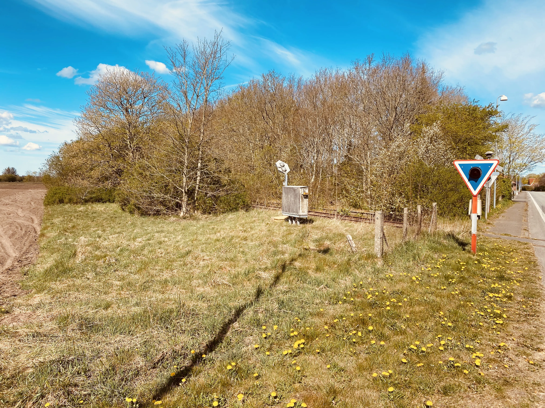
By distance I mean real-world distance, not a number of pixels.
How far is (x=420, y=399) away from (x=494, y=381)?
2.92 ft

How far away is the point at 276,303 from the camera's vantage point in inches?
209

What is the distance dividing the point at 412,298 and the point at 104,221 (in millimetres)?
14731

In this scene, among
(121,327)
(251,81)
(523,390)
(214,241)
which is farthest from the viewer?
(251,81)

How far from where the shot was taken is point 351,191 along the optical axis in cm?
1750

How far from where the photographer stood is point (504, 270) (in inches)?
250

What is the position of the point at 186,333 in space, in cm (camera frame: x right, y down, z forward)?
(-130, 195, 432)

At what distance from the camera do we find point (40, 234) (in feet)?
39.2

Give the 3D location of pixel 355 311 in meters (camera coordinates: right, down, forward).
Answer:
(1.41, 1.82, 4.86)

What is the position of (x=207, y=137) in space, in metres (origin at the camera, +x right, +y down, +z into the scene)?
(-3.63, -3.72, 16.12)

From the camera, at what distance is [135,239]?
10672 millimetres

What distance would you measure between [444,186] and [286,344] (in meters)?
12.1

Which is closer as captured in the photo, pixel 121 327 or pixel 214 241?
pixel 121 327

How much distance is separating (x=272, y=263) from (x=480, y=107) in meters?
21.0

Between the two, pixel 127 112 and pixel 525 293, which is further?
pixel 127 112

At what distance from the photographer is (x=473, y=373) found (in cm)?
319

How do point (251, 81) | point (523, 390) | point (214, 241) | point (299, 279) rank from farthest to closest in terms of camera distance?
point (251, 81) > point (214, 241) > point (299, 279) > point (523, 390)

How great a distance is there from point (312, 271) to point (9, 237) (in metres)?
12.1

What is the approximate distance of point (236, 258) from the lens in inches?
323

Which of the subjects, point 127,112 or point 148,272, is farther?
point 127,112

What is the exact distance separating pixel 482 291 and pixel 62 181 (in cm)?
2847

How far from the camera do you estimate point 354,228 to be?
11.5 m

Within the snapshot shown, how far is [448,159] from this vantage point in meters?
16.5
